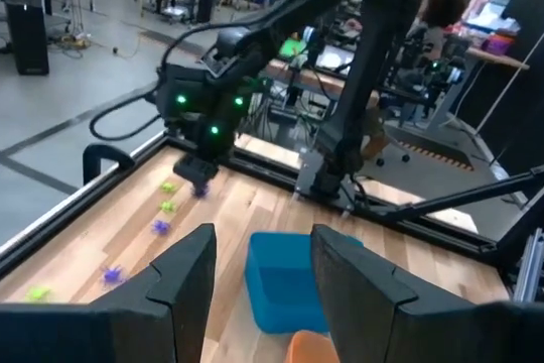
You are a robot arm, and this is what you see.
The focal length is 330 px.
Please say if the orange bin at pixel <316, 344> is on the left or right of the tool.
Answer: It's right for the orange bin at pixel <316, 344>.
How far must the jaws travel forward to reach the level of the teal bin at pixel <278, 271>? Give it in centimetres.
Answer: Around 33.5 centimetres forward.
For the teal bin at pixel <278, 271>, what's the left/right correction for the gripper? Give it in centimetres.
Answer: Maybe 5.4 centimetres right.
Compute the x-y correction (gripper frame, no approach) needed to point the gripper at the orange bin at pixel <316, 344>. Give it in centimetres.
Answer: Go 7.7 centimetres right and 23.1 centimetres down.
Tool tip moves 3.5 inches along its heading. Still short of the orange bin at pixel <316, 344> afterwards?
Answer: yep
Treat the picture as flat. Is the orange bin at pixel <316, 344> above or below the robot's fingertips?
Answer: The orange bin at pixel <316, 344> appears below the robot's fingertips in the picture.
